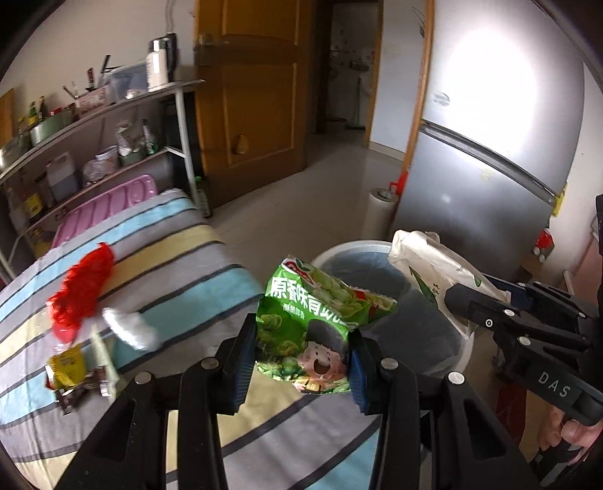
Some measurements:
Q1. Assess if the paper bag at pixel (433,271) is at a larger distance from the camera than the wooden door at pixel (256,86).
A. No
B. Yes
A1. A.

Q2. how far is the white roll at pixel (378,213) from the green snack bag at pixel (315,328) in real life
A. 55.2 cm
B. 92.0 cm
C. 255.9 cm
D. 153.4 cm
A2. B.

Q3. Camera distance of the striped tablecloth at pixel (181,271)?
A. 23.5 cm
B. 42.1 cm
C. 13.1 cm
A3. A.

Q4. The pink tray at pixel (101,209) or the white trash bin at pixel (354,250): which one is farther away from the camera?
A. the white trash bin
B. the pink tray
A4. B.

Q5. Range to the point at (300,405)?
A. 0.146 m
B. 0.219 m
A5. A.

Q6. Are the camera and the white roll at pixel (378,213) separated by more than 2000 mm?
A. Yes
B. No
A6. B.

